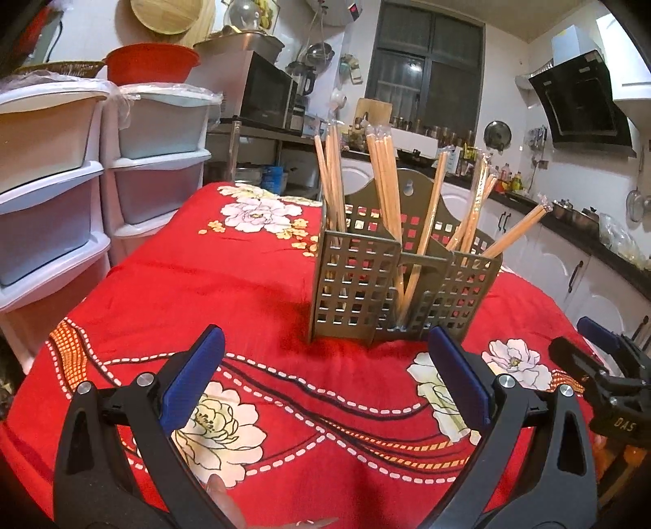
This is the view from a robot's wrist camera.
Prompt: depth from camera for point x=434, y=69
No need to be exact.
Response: 71in

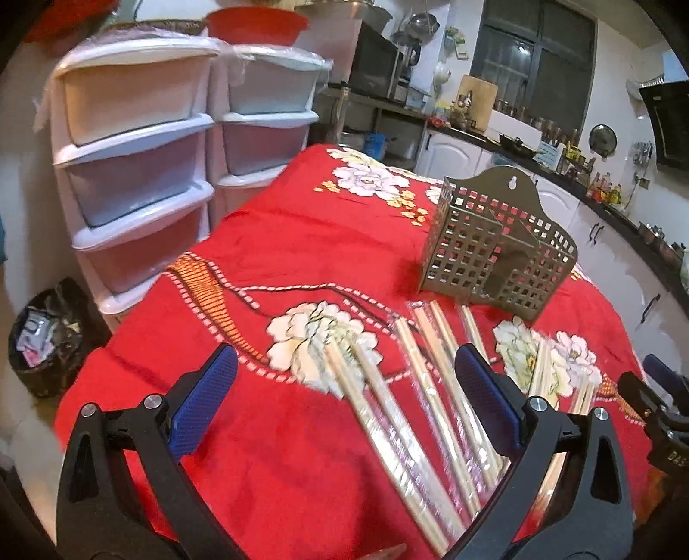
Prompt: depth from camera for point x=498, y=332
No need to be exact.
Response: 10in

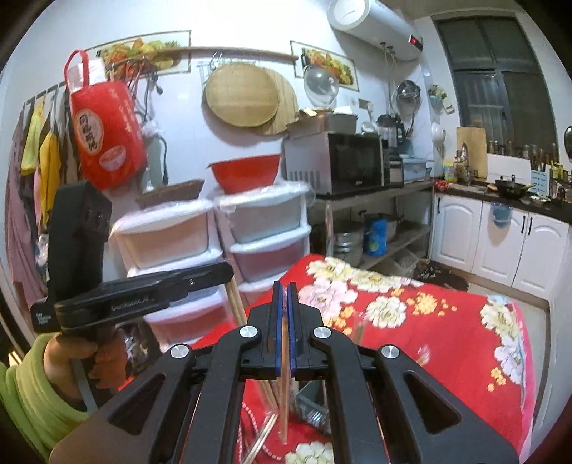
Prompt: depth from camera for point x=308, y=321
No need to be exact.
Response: 3in

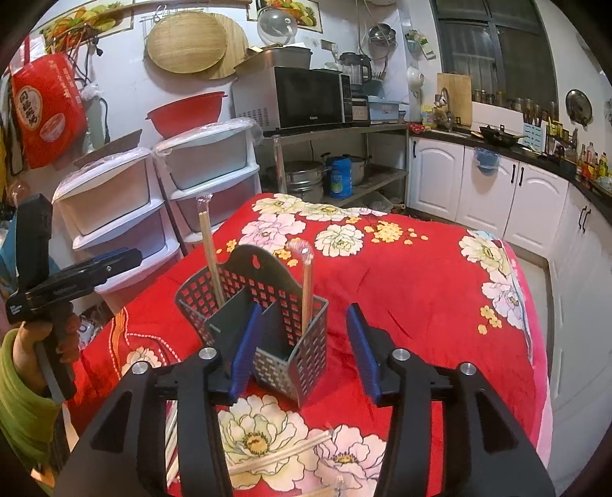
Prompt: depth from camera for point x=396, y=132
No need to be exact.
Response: 58in

